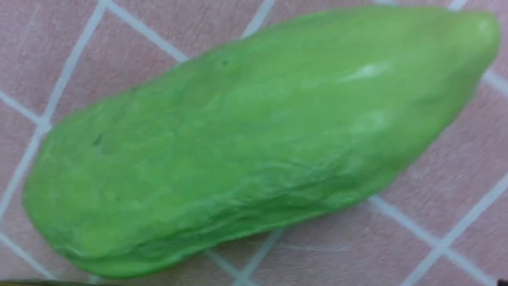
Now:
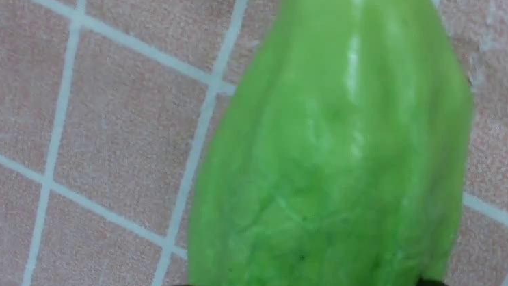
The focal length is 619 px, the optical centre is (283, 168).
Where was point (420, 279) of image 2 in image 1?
on the gripper
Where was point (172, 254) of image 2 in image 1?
[107, 11]
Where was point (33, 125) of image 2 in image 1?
out of view
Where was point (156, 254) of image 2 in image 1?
[92, 8]
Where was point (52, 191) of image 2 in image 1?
out of view
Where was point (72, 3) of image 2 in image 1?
out of view
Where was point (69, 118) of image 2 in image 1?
out of view
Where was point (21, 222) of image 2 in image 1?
out of view
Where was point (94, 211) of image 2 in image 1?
out of view
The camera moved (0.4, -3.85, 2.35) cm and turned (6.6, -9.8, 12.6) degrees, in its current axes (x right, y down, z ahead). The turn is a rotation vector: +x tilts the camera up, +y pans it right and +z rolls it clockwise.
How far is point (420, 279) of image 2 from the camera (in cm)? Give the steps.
In image 1: it moves with the camera, so can't triangulate
Estimated depth ≈ 11.1 cm
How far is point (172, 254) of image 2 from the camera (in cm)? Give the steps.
In image 1: (107, 11)
Lens distortion: small
Without the rotation = (107, 11) rotated by (-6.6, 9.8, -12.6) degrees = (198, 117)
Shift in y = 117 − 254 = -137 px
Pixels from centre = 117 − 168 = -51 px
Depth = (focal length × move down − pixels from centre × move ahead) ÷ shift = (619 × (-3.85) − (-51) × 2.35) ÷ (-137) = (-2383.15 − (-119.85)) ÷ (-137) = -2263.3 ÷ (-137) = 16.5 cm
